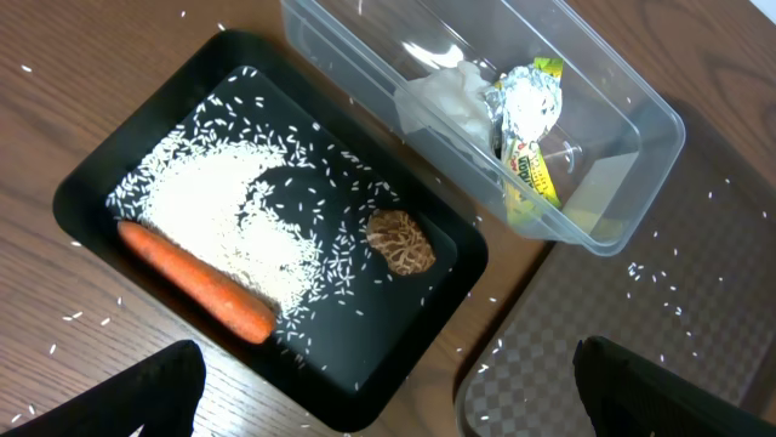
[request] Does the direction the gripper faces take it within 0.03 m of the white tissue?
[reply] nope
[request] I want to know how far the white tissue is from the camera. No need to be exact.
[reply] 0.34 m
